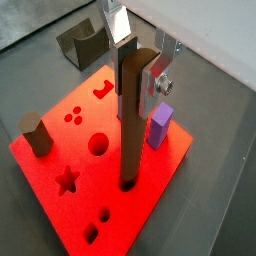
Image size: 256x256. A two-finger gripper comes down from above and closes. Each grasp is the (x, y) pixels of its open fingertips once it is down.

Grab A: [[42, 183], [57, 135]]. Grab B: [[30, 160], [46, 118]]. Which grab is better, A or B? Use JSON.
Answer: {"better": "B", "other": "slips"}

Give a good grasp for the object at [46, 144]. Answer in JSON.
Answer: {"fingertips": [[22, 151], [53, 125]]}

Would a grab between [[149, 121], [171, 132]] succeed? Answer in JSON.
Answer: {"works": true}

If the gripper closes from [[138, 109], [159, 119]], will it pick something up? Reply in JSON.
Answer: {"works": false, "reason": "finger_hits_object"}

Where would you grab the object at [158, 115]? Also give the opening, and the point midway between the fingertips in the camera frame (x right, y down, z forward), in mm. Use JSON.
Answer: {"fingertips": [[148, 120], [170, 140]], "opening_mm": 44, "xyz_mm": [56, 1, 259]}

